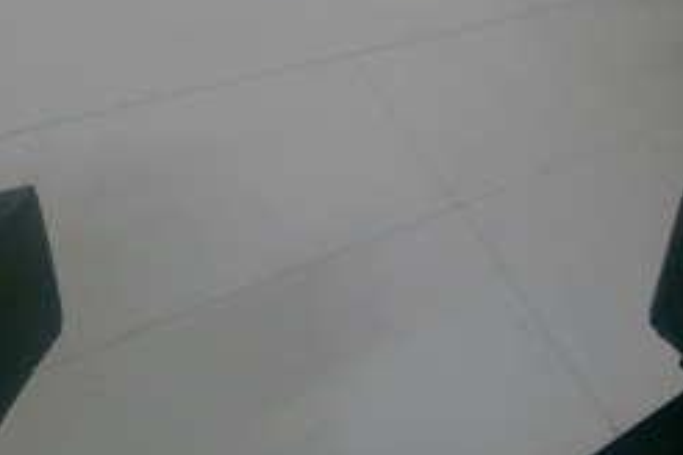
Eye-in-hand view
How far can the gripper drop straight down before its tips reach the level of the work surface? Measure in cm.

10.6 centimeters

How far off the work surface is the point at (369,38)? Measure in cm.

0.0 centimeters

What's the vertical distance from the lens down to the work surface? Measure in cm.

19.5 centimeters

